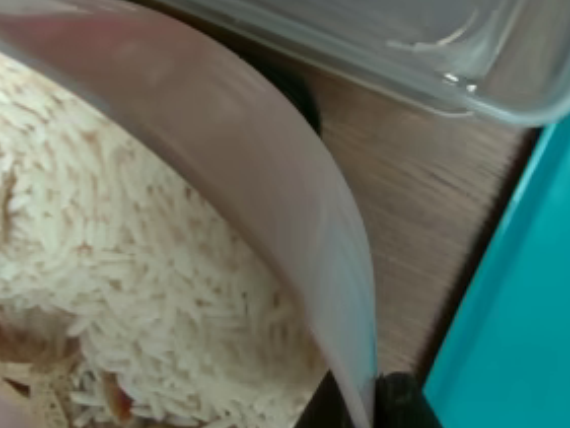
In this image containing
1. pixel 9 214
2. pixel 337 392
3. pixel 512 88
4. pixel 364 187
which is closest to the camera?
pixel 337 392

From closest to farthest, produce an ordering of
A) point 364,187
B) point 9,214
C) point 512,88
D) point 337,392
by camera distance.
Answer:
point 337,392, point 9,214, point 512,88, point 364,187

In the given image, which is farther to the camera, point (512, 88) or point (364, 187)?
point (364, 187)

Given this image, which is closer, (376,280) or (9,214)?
(9,214)

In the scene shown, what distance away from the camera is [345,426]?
0.250 ft

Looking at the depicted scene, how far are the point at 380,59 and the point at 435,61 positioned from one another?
0.024 meters

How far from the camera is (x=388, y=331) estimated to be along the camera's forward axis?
30.5cm

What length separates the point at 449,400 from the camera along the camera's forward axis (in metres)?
0.304

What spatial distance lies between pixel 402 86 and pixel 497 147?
52mm

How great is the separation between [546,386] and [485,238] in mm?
75

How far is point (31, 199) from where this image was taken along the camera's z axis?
0.405ft

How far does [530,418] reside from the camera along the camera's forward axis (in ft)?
0.986

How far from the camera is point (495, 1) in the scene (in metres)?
0.268

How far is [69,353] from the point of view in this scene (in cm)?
13.0

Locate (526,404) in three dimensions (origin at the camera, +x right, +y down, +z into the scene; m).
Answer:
(0.112, 0.088, 0.300)

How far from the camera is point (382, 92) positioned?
285 millimetres

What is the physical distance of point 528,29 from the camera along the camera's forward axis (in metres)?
0.269

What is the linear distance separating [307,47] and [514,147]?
0.101m

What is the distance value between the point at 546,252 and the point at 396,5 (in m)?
0.128

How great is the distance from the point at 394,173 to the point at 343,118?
33mm

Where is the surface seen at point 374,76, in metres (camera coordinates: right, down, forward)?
(0.038, -0.059, 0.276)

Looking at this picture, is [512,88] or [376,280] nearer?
[512,88]

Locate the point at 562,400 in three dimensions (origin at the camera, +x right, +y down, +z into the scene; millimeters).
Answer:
(128, 87, 297)
